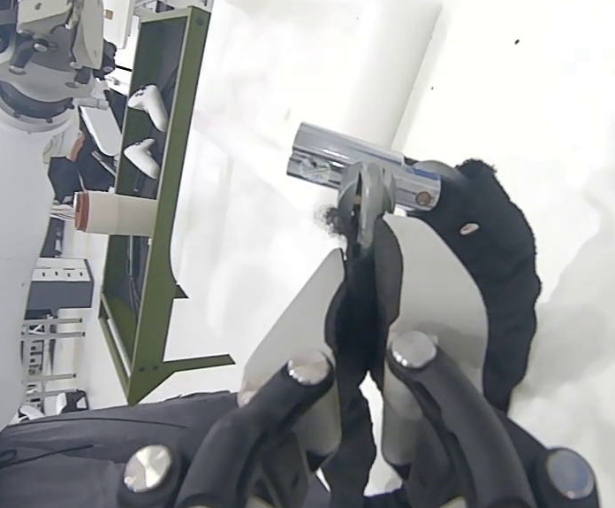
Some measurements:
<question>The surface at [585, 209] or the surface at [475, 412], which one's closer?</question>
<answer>the surface at [475, 412]</answer>
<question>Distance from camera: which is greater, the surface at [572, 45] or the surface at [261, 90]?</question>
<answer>the surface at [261, 90]</answer>
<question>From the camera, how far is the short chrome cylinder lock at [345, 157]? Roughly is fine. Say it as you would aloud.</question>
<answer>one hundred thirty-nine millimetres</answer>
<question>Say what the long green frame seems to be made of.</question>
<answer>It seems to be made of painted metal.</answer>
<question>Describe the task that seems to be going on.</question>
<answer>A gripper is grasping or handling a small shiny cylindrical part near a black-gloved hand.</answer>
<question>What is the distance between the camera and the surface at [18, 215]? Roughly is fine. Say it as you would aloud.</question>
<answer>four hundred sixty-four millimetres</answer>
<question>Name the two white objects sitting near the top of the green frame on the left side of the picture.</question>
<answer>game controllers</answer>
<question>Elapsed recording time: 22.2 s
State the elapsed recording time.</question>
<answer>22.2 s</answer>
